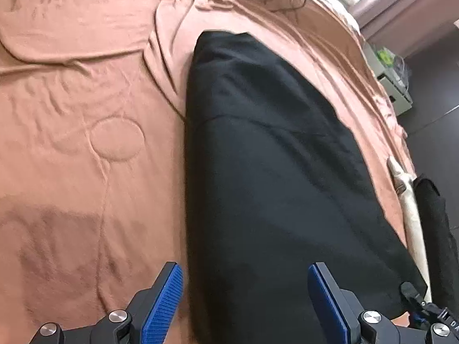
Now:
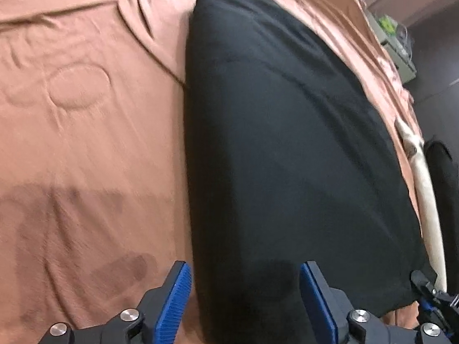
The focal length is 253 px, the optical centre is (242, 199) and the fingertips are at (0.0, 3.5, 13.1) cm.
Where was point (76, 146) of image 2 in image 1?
[121, 196]
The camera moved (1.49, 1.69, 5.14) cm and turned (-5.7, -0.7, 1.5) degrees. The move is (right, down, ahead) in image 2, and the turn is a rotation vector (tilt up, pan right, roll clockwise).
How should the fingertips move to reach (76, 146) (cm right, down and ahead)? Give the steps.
Match in image 1: (121, 196)
Lens distortion: too large to triangulate
Estimated depth: about 14.7 cm
Right of the camera: about -11.7 cm
Down from the camera: about -3.7 cm
Offset = (right, down, depth) - fingertips = (-11.7, -3.7, 14.7) - (0.0, 3.5, 13.1) = (-11.7, -7.2, 1.6) cm
Would the fingertips close on that exact spot? no
